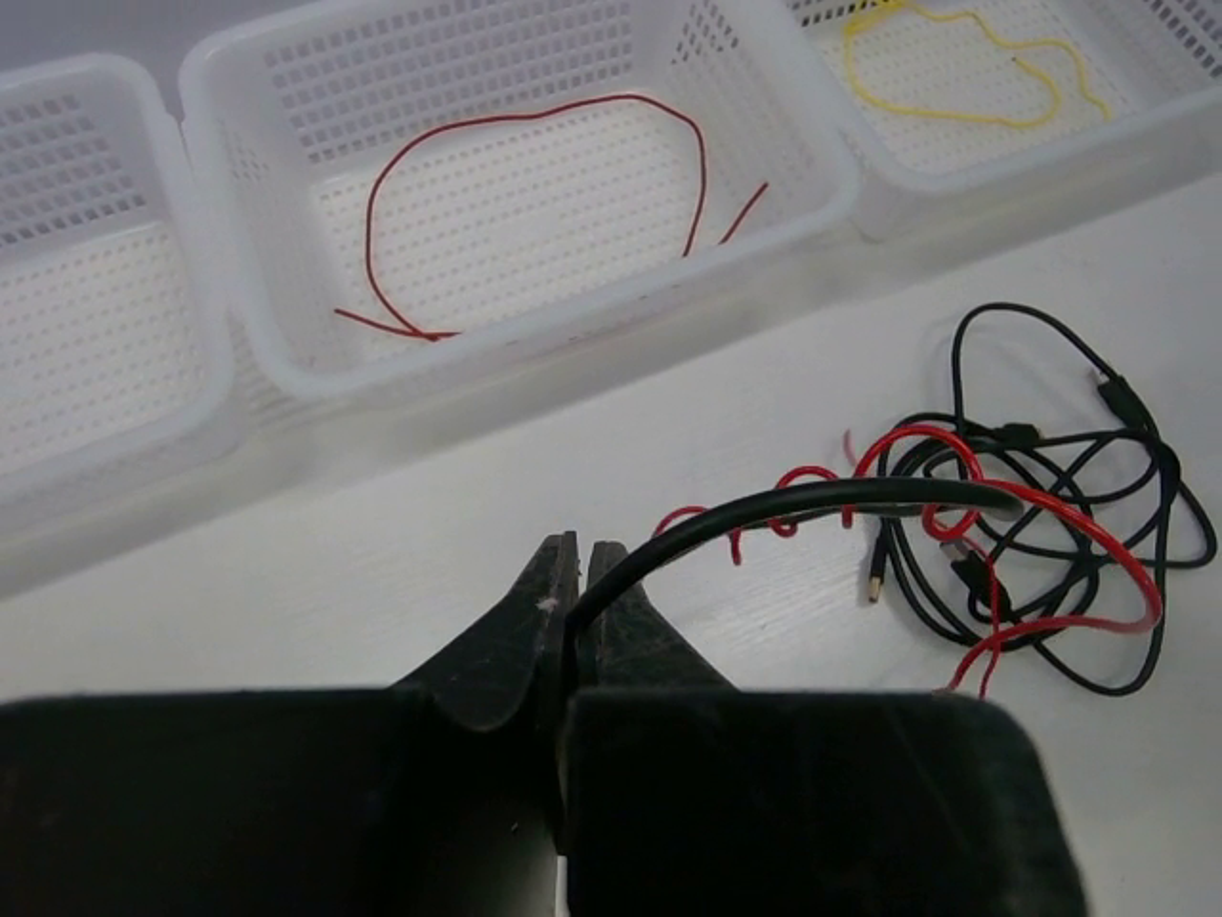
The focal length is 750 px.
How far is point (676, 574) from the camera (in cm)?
44.4
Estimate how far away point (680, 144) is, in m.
0.55
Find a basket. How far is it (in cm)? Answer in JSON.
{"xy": [527, 237], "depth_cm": 52.0}
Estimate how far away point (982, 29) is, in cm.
59.9
